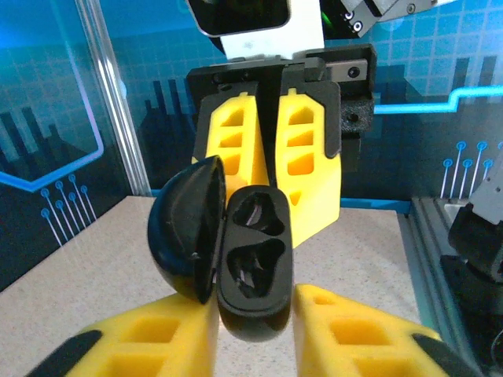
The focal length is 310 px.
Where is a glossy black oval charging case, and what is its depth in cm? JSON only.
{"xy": [196, 243], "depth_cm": 6.8}
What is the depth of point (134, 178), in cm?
87.8
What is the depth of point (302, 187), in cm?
11.2
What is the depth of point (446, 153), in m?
0.636
